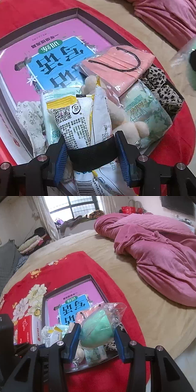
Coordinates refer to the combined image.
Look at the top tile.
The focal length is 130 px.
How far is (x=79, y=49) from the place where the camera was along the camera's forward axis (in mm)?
230

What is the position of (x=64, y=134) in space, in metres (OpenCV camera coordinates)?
(-0.025, 0.028, 0.094)

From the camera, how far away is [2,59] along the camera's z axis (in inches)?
7.40

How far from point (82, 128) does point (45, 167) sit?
3.9cm

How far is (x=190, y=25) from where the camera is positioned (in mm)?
269

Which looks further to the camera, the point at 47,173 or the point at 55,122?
the point at 55,122

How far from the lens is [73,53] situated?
22.3cm

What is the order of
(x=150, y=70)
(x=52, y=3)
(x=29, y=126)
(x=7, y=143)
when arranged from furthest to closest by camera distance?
(x=52, y=3)
(x=150, y=70)
(x=29, y=126)
(x=7, y=143)

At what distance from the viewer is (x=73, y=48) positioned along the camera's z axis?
22.8 cm

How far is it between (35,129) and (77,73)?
120 mm

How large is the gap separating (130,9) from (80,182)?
0.498 m

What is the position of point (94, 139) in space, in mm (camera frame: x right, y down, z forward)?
(-2, 30, 91)

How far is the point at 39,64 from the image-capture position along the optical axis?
0.661 feet

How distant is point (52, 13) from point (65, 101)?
0.993ft

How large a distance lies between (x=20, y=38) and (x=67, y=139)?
23.6cm

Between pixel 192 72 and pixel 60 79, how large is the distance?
0.176 meters

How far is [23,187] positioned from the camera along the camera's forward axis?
0.060m

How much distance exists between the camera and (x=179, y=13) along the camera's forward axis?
25.9cm

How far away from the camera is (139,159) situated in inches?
2.91

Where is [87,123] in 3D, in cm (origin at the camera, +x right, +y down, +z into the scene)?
(-0.7, 1.9, 9.4)

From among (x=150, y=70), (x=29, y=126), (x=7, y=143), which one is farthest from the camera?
(x=150, y=70)

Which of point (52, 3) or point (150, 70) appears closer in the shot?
point (150, 70)

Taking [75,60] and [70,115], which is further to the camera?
[75,60]
